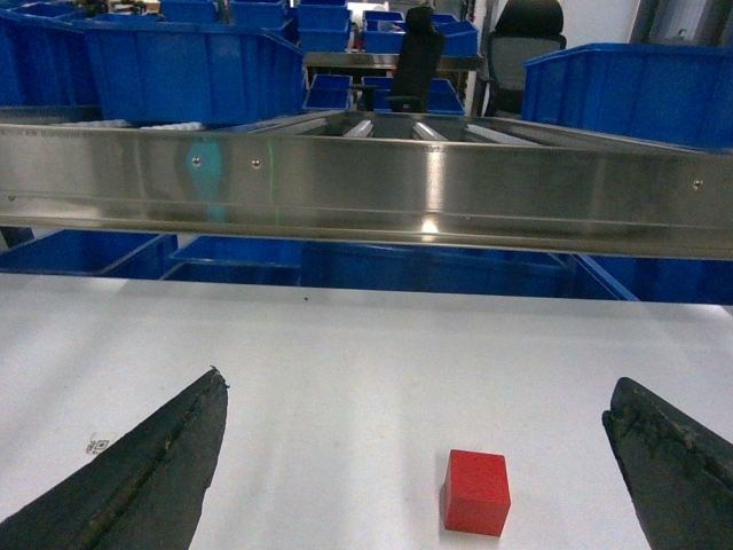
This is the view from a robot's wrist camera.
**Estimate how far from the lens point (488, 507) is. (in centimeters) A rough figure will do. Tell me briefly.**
In camera coordinates, point (488, 507) has a depth of 27 cm.

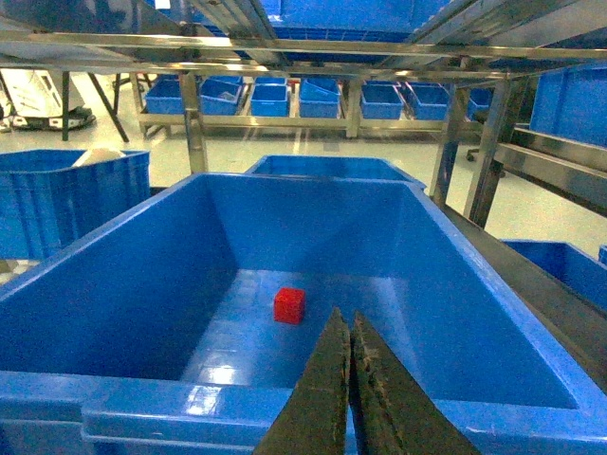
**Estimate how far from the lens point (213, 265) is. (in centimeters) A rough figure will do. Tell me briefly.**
In camera coordinates, point (213, 265) has a depth of 65 cm.

